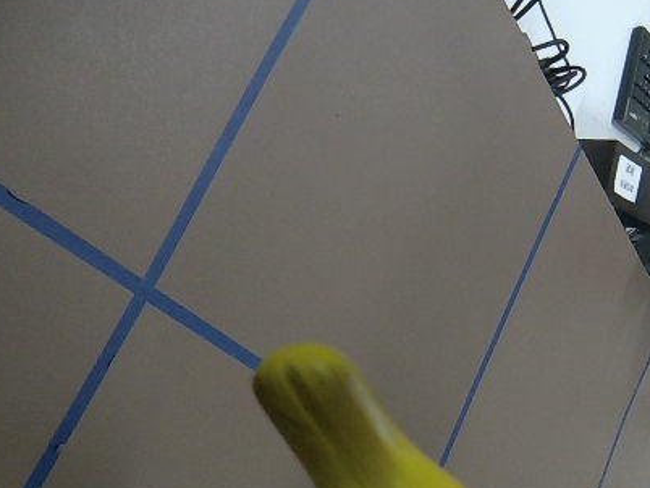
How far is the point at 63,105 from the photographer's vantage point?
0.405 meters

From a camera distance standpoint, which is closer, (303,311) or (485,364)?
(303,311)

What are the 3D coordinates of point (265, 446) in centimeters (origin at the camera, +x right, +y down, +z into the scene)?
(-4.3, 14.9, 54.4)

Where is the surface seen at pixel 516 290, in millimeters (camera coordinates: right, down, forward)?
(197, 48, 774)

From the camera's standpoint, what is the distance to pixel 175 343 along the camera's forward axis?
0.474 m

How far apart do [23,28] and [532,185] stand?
0.531 m

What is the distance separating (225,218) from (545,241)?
0.434 meters

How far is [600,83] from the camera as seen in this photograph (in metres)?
1.071

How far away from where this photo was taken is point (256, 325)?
0.523 meters

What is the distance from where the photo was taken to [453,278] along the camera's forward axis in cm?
68.9

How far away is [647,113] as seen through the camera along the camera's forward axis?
1.168 metres

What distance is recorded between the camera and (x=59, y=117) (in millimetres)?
403

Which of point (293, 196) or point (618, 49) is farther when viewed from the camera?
point (618, 49)

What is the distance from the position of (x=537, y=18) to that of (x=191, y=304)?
2.057ft

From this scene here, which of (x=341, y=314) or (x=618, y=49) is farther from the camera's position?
(x=618, y=49)

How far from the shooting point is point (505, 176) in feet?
2.394

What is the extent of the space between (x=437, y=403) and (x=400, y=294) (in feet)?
0.424

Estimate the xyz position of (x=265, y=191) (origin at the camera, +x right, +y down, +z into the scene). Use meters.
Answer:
(-0.040, -0.036, 0.514)

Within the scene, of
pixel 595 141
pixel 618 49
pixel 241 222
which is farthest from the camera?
pixel 618 49

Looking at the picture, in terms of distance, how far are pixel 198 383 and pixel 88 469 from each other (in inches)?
3.47

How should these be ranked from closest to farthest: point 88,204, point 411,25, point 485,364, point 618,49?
point 88,204 → point 411,25 → point 485,364 → point 618,49

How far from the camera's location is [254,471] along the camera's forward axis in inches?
21.20

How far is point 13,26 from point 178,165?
0.121 meters
